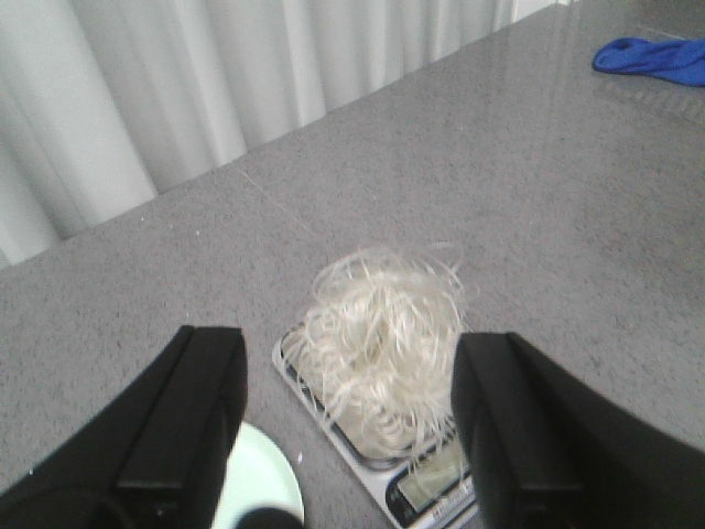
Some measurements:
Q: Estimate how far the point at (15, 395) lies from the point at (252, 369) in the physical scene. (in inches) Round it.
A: about 8 in
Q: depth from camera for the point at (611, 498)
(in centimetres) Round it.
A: about 7 cm
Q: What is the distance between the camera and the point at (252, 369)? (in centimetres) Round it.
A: about 48 cm
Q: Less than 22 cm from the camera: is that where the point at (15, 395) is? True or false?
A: false
